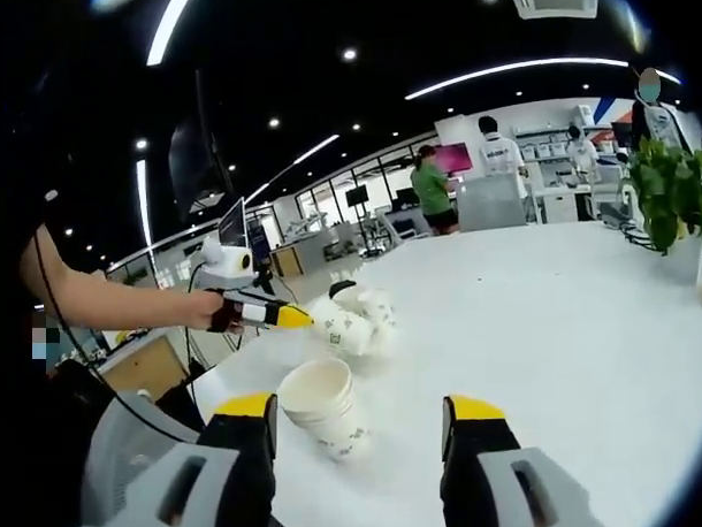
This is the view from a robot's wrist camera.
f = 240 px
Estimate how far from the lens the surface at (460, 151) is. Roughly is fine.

Approx. 2.6 metres

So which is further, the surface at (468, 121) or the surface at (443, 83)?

The surface at (468, 121)

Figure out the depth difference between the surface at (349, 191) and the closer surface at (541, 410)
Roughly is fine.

Approx. 4.5 metres

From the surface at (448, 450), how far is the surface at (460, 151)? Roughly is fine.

Approx. 3.3 metres

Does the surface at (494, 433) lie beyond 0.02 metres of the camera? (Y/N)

Y

